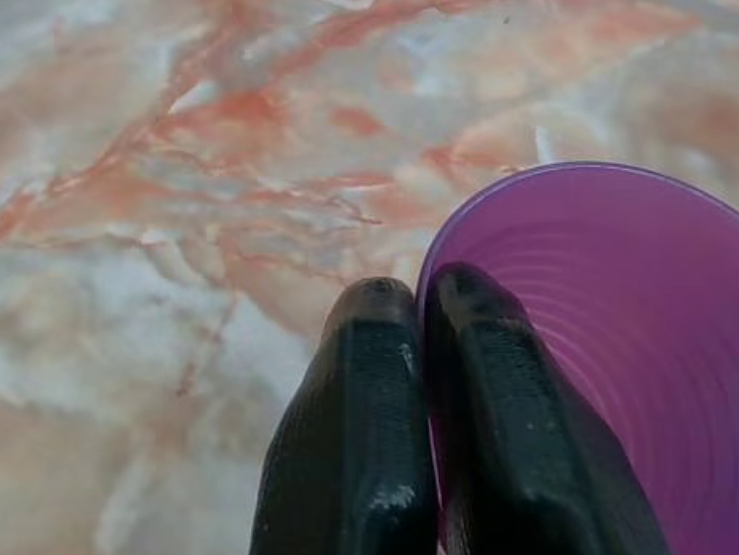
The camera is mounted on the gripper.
The depth offset of point (317, 67) relative to point (604, 280) is 21.2 cm.
Of point (711, 94) and point (105, 143), the camera is farther from point (711, 94).
In this image, the depth of point (180, 212) is roughly 27.8 cm.
